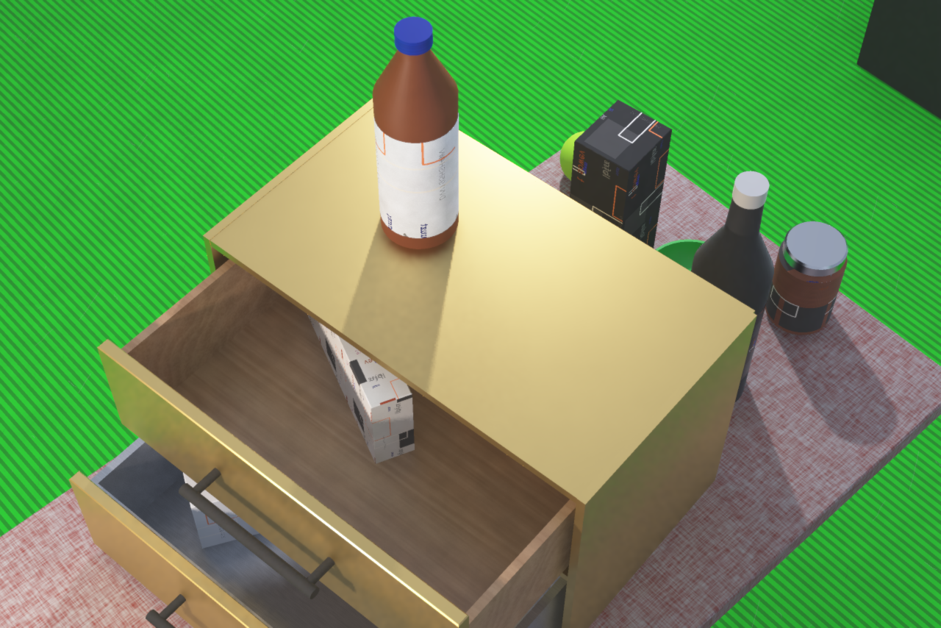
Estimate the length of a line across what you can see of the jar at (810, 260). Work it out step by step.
Actual size ≈ 12.5 cm
Opposite edges: (788, 332), (823, 222)
Size in the image = √((823 - 788)² + (332 - 222)²) = 115 px
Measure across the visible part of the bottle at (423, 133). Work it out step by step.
Actual size ≈ 6.8 cm
Opposite edges: (375, 133), (458, 133)
Size in the image = 458 - 375 = 83 px
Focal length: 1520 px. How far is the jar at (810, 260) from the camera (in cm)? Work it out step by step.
Depth = focal length · actual size / size in the image = 1520 · 12.5 / 115 = 165.2 cm
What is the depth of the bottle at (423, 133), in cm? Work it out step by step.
Depth = focal length · actual size / size in the image = 1520 · 6.8 / 83 = 124.5 cm
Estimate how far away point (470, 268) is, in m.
1.319
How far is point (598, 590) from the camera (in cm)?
136.0
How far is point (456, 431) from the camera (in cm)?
136.9
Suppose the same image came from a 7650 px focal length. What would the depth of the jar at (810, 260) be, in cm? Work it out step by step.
Depth = focal length · actual size / size in the image = 7650 · 12.5 / 115 = 831.5 cm
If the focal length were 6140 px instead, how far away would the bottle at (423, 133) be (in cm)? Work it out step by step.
Depth = focal length · actual size / size in the image = 6140 · 6.8 / 83 = 503.0 cm
